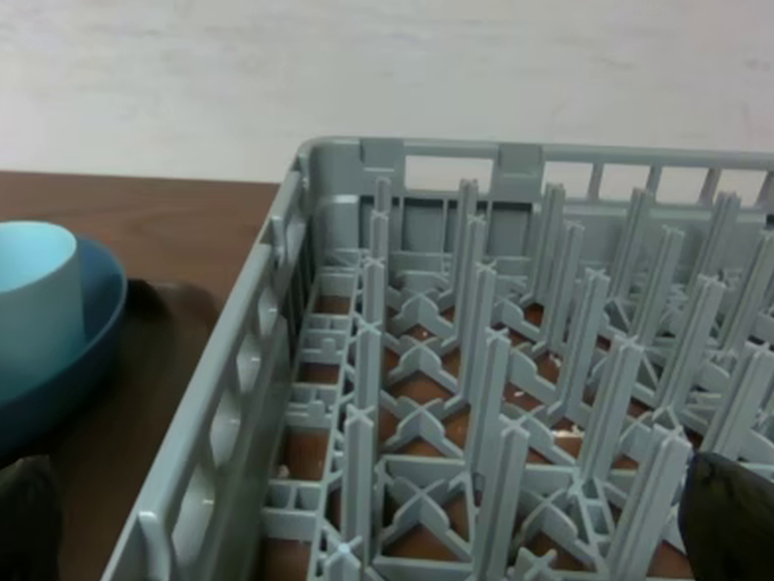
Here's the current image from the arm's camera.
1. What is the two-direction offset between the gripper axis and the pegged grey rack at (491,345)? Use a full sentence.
To line the gripper up with the pegged grey rack at (491,345) in its own frame, it should move 55 mm to the right and 65 mm down.
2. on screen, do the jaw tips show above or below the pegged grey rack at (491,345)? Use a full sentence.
The jaw tips appear below the pegged grey rack at (491,345) in the shot.
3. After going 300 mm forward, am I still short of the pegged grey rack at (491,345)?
no
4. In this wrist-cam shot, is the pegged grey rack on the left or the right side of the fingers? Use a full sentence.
To grasp the pegged grey rack, the jaws have to slide right.
